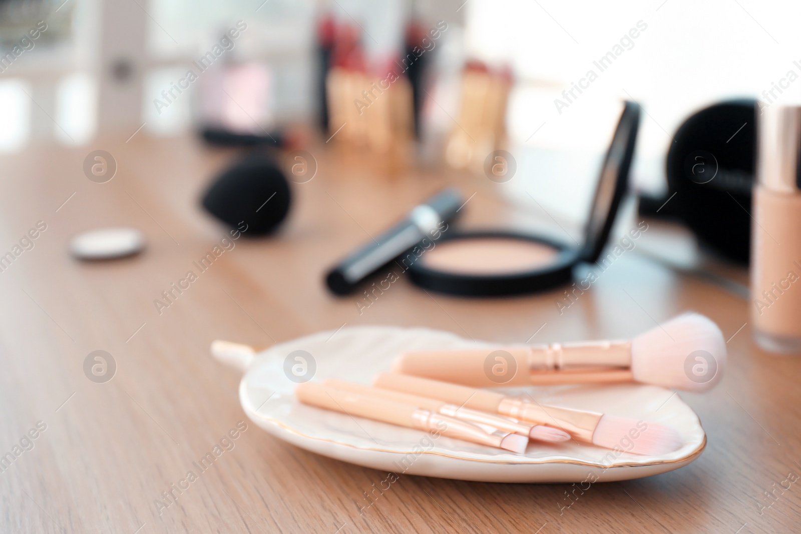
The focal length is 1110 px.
Actual length of the large fluffy makeup brush at (587, 361), please. Answer in inches. No need to be exact. Answer: 5
From end to end, how long is the white ceramic tray? Answer in inches. No need to be exact. Answer: 7
Check whether the black makeup sponge measures more than 3.6 inches from side to side. Return a boolean. Answer: False
What depth would a depth sensor at the camera report for the white ceramic tray? Answer in inches. No need to be exact. Answer: 15
